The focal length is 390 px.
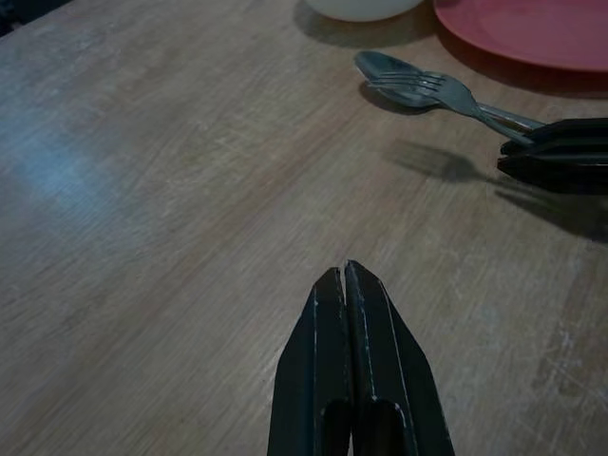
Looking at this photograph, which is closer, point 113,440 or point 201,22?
point 113,440

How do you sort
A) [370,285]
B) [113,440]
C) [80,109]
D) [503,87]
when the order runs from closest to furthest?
[370,285], [113,440], [503,87], [80,109]

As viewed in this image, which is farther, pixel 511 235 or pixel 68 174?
pixel 68 174

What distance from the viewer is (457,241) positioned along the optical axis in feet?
0.642

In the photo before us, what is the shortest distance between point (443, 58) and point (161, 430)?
0.958ft

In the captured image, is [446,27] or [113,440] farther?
[446,27]

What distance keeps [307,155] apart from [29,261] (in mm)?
177

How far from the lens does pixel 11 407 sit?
0.175 m

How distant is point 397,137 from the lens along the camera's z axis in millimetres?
244

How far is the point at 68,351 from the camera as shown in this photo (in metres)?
0.188

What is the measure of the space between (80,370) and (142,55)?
0.291 m

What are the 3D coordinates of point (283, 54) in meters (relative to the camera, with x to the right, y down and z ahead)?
(-0.020, -0.145, 0.322)

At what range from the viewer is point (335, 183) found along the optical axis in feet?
0.752

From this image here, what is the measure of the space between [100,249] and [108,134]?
0.112m

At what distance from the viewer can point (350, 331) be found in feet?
0.261

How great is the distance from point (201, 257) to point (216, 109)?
0.438 ft

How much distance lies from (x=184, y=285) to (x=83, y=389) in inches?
2.54

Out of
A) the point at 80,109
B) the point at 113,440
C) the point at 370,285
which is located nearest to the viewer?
the point at 370,285

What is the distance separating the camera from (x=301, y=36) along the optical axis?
0.334 meters

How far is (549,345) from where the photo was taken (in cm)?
16.2

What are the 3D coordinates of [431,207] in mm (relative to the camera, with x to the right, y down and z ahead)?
(67, -11, 209)

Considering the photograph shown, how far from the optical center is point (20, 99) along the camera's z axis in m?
0.335

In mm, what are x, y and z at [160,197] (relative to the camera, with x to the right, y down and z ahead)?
(-94, -20, 244)
